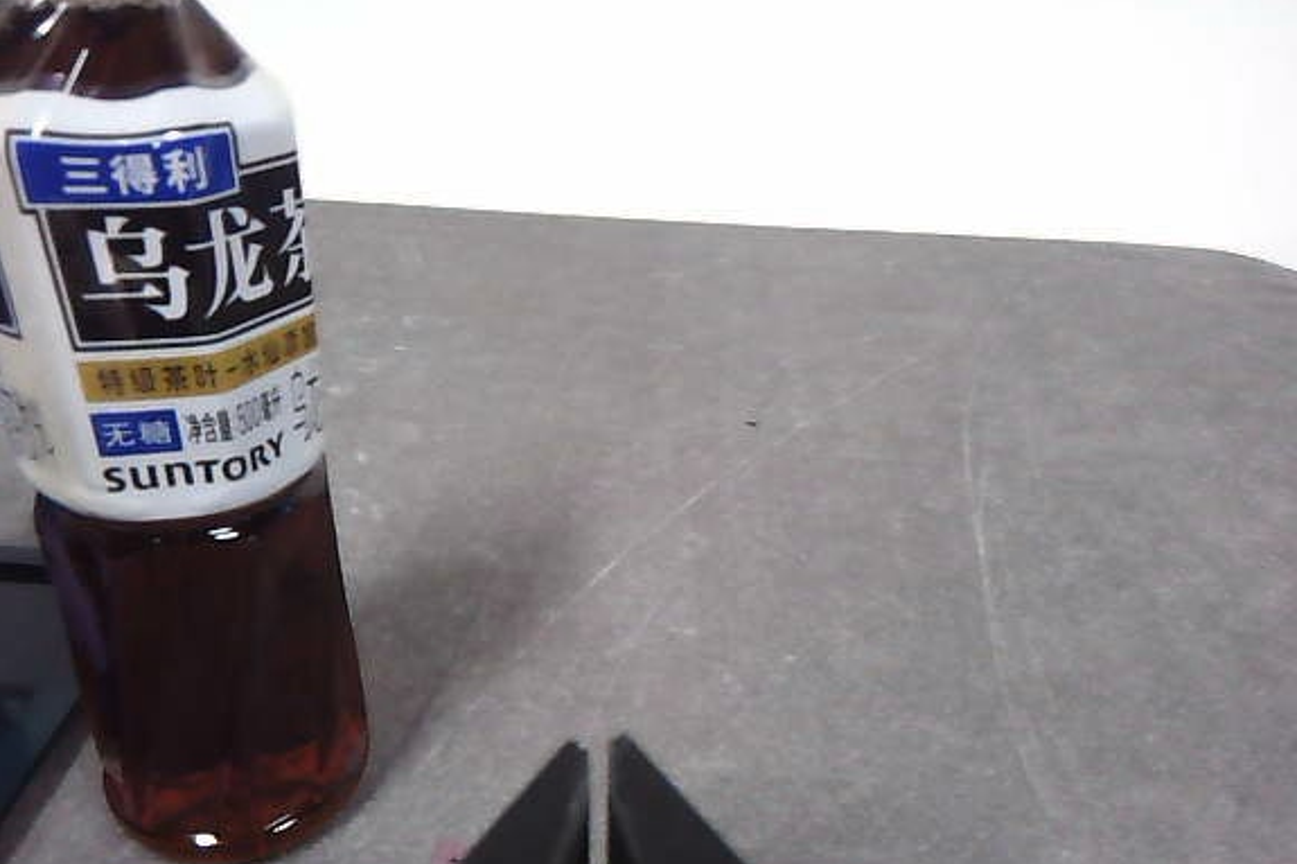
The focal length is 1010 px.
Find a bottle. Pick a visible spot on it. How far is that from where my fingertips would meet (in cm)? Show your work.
Where the fingertips would meet: at (601, 773), depth ≈ 12.3 cm
Bottle: at (107, 138), depth ≈ 15.5 cm
Forward = object depth - fingertip depth = 15.5 - 12.3 = 3.2 cm
Right of the fingertips ≈ -7.5 cm
Down from the fingertips ≈ -8.9 cm
Total distance = √(forward² + right² + down²) = √(3.2² + (-7.5)² + (-8.9)²) = 12.1 cm
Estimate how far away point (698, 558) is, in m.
0.364
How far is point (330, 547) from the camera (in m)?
0.225
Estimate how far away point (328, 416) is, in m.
0.442
